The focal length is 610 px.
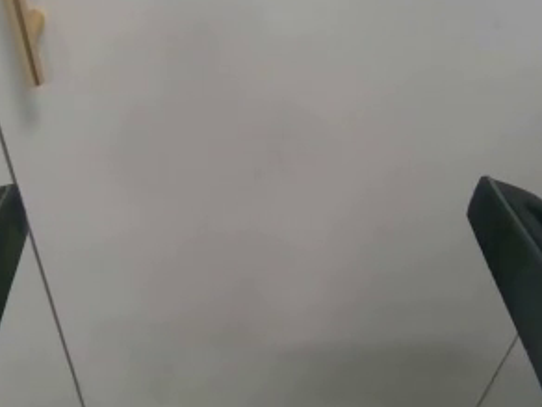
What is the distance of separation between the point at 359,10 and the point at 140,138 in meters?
0.15

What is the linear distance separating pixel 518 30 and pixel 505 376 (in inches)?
14.20

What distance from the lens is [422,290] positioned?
0.49 metres

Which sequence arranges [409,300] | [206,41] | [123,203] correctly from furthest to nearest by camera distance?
[409,300]
[123,203]
[206,41]

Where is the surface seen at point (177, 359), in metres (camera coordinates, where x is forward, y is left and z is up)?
(0.552, 0.088, -0.145)

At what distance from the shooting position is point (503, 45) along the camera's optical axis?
34.6cm

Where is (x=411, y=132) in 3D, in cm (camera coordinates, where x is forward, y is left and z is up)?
(38.4, -8.4, 4.3)

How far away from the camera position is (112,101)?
1.164 feet

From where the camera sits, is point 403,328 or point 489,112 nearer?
point 489,112

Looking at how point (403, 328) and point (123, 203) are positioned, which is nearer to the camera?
point (123, 203)

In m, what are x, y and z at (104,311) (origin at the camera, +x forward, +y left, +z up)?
(0.496, 0.141, -0.091)

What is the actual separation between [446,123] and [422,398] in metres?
0.34

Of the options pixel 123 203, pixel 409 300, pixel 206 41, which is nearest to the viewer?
pixel 206 41

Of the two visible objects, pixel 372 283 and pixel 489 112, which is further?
pixel 372 283

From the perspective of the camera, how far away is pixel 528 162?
0.41 m

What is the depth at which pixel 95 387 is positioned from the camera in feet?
1.92

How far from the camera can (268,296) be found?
1.605 feet

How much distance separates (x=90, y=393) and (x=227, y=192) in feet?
1.01

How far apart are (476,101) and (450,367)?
0.964ft

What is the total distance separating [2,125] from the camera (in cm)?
36.2

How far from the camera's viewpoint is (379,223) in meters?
0.44

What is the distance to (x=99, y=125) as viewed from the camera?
0.37 meters

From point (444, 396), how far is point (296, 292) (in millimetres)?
228
